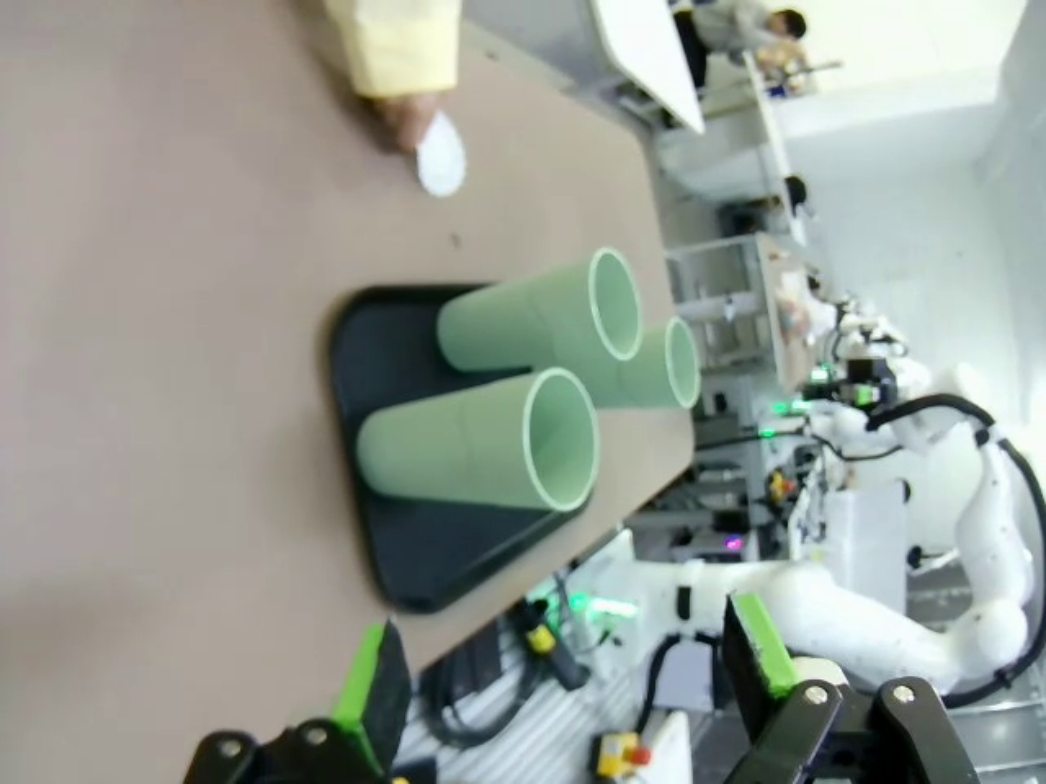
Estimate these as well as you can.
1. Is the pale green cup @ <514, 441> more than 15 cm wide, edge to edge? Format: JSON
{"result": false}
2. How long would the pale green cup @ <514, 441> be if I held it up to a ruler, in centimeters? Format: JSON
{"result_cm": 17.2}
